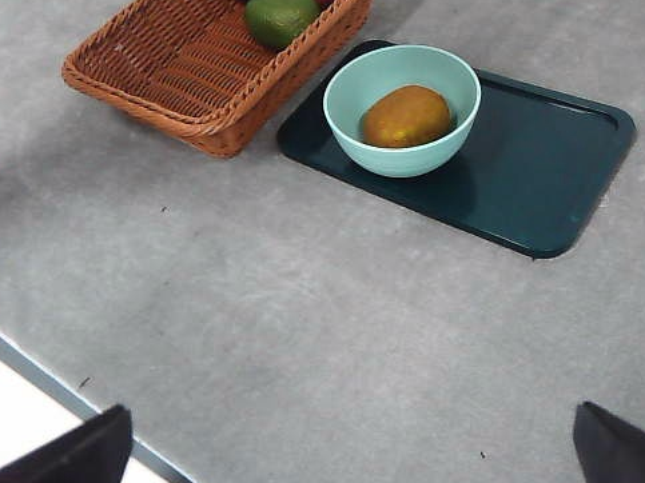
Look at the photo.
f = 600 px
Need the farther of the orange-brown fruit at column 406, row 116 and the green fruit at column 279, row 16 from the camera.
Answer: The green fruit
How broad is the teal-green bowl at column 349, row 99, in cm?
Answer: 11.9 centimeters
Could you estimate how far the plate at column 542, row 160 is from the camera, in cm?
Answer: 47.8 centimeters
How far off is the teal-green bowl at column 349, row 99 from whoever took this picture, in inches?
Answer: 19.4 inches
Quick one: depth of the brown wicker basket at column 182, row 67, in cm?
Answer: 59.1 centimeters
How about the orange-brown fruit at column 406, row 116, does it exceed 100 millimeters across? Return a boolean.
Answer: False
